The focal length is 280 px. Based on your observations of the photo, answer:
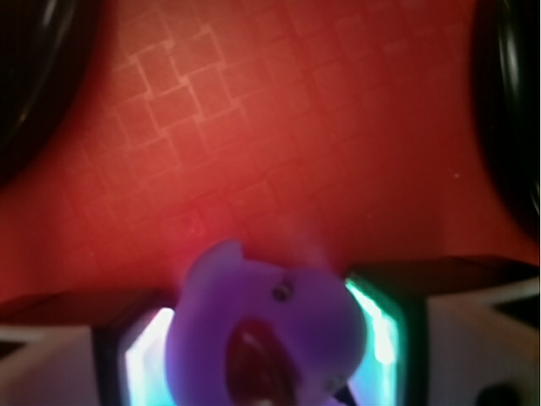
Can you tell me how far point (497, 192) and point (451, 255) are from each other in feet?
0.06

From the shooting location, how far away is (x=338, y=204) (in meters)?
0.06

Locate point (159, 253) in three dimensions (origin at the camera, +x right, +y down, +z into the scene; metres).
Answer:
(-0.022, 0.010, 0.062)

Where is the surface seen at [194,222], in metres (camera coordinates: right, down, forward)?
(-0.014, 0.003, 0.061)

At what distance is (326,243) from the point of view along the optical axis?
6.3 centimetres

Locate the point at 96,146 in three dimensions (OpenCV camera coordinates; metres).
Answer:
(-0.034, -0.013, 0.058)

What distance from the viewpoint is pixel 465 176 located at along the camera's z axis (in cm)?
6.3

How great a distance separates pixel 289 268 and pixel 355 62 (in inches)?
1.85

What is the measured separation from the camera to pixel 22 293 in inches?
2.42

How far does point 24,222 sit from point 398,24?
94 millimetres

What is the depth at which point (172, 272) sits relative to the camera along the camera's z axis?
0.06 m

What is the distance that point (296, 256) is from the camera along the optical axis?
63mm

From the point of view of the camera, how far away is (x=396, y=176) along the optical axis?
0.06 metres

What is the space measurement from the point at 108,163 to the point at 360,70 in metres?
0.06

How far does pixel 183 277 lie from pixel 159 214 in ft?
0.05

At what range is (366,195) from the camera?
0.204ft

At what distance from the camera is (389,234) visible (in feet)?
0.21
